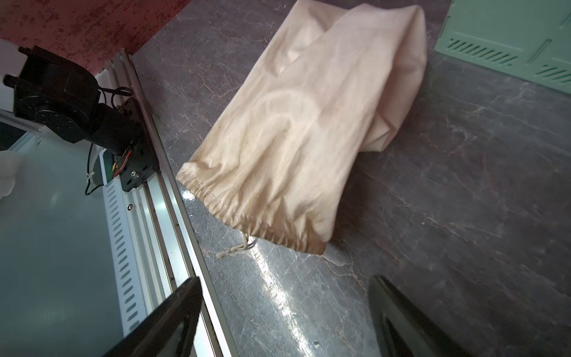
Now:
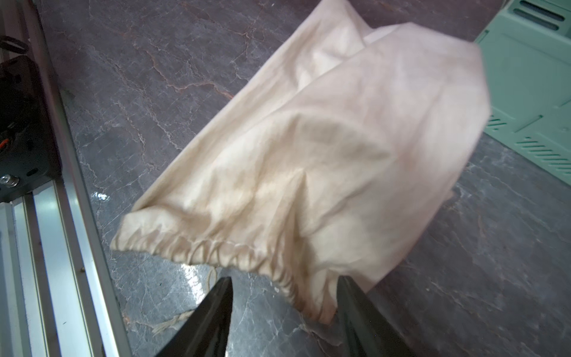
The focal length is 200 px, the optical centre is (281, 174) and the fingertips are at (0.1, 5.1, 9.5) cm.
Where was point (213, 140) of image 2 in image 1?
[228, 122]
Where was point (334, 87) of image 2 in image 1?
[289, 73]
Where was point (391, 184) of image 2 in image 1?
[322, 129]
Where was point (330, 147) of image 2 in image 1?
[287, 115]
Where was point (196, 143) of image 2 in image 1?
[217, 124]
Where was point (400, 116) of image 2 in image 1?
[328, 82]
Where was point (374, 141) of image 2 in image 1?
[308, 102]
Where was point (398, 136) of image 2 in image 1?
[324, 96]
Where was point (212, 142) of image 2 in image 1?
[227, 123]
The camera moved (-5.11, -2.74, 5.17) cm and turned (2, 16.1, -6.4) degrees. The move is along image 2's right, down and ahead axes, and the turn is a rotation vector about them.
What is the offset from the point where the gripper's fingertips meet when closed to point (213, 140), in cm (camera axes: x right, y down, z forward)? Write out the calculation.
Match in image 1: (228, 122)
Lens distortion: small
Without the rotation = (228, 122) rotated by (-2, -16.1, 6.4) degrees = (169, 114)
Parallax in x = 169 − 213 = -44 px
Pixels from centre = 169 − 281 = -112 px
Depth = (focal length × move right − pixels from centre × move ahead) / parallax = (200 × (-5.11) − (-112) × 5.17) / (-44) = (-1022 − (-579.04)) / (-44) = -442.96 / (-44) = 10.1 cm
Right of the camera = (x − centre x) × depth / focal length = (213 − 281) × 10.1 / 200 = -3.4 cm
Down from the camera = (y − centre y) × depth / focal length = (140 − 174) × 10.1 / 200 = -1.7 cm
Offset = (right, down, depth) − fingertips = (-3.4, -1.7, 10.1) − (0.1, 5.1, 9.5) = (-3.5, -6.8, 0.6) cm
Between the fingers? no
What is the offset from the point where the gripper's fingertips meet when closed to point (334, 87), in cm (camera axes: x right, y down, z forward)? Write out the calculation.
Match in image 1: (289, 73)
Lens distortion: small
Without the rotation = (289, 73) rotated by (-2, -16.1, 6.4) degrees = (243, 78)
Parallax in x = 243 − 334 = -91 px
Pixels from centre = 243 − 281 = -38 px
Depth = (focal length × move right − pixels from centre × move ahead) / parallax = (200 × (-5.11) − (-38) × 5.17) / (-91) = (-1022 − (-196.46)) / (-91) = -825.54 / (-91) = 9.1 cm
Right of the camera ≈ 2.4 cm
Down from the camera ≈ -3.7 cm
Offset = (right, down, depth) − fingertips = (2.4, -3.7, 9.1) − (0.1, 5.1, 9.5) = (2.3, -8.8, -0.4) cm
Between the fingers? no
